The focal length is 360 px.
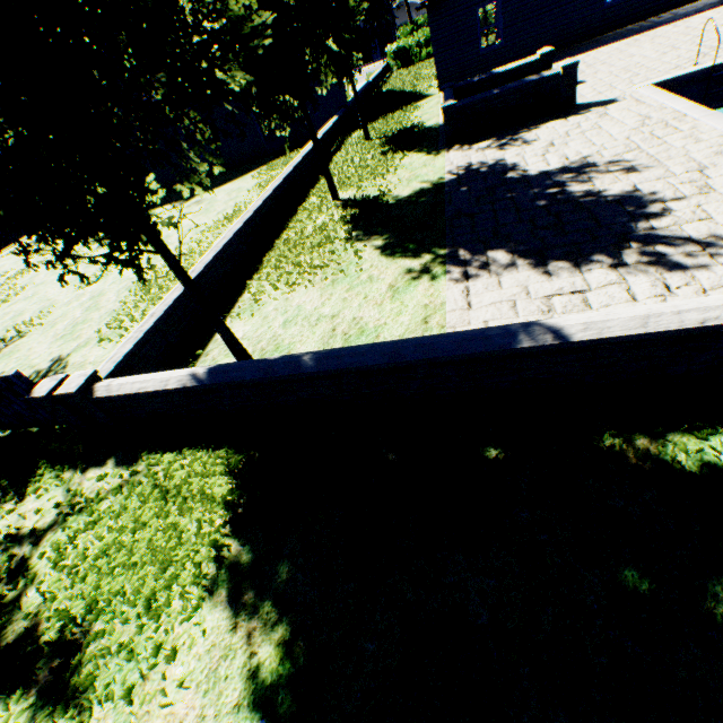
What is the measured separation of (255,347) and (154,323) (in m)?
1.93

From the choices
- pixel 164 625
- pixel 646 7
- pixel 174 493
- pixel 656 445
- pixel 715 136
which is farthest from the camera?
pixel 646 7

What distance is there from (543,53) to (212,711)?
55.6ft

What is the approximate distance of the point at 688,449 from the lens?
9.61 ft

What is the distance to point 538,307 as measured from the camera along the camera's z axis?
476 centimetres

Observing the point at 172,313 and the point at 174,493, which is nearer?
the point at 174,493

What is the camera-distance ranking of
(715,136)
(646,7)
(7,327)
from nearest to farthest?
(715,136) < (7,327) < (646,7)

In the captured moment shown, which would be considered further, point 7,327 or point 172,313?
point 7,327

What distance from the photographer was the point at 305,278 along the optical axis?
7.50m

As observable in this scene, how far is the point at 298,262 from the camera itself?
27.1ft

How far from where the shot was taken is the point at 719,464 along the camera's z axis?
9.34 ft

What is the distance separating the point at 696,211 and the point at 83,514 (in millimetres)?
9337

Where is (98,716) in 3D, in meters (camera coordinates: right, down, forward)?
(-2.13, 2.89, 2.94)

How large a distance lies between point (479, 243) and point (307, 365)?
4.16 meters

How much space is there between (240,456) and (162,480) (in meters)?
1.09

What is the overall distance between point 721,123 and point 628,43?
34.5ft

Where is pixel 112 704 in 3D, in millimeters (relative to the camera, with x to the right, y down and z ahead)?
(-2047, 2818, 2971)

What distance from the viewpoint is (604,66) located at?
1222 centimetres

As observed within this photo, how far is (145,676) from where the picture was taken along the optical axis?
3.05 m

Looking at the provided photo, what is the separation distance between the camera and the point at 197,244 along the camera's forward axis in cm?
1190

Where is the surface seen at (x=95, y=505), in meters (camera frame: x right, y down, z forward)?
(-3.46, 1.87, 4.70)

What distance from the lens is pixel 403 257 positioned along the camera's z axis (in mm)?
6945

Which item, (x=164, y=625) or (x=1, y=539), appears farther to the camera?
(x=1, y=539)
